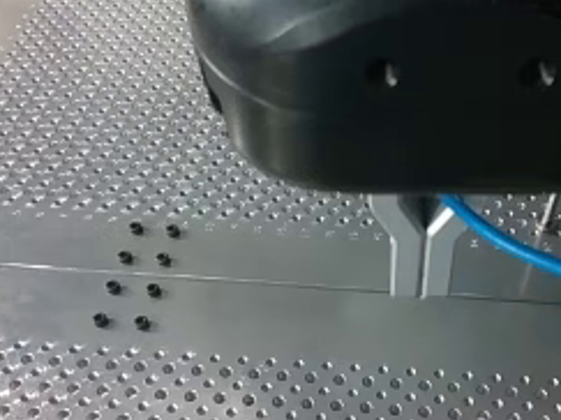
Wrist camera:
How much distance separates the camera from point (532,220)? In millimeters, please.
~572 millimeters
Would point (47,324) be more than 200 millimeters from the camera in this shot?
yes
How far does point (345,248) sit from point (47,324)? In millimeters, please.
~229 millimeters
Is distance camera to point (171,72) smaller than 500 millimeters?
no
